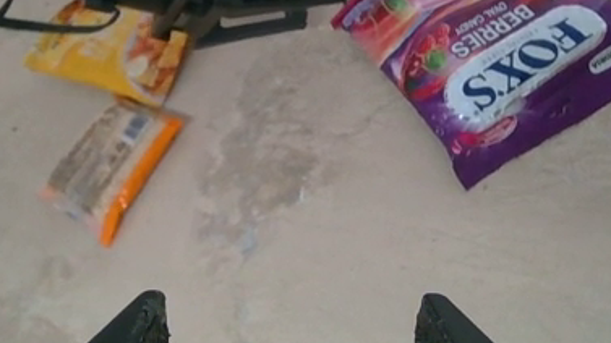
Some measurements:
**If we cropped this photo down to only its right half, would the small bar at 111,165 still be in it?**
no

**Is the yellow-orange packet at 106,47's pixel x-coordinate less than half the image width?**
yes

**In a NumPy image array indexed as img[row, col] with row 0 at the top, is the row index of the small bar at 111,165 smaller than that of the yellow-orange packet at 106,47?**
no

**If the robot was trying to centre the yellow-orange packet at 106,47, did its aim overshoot to the left?**
no

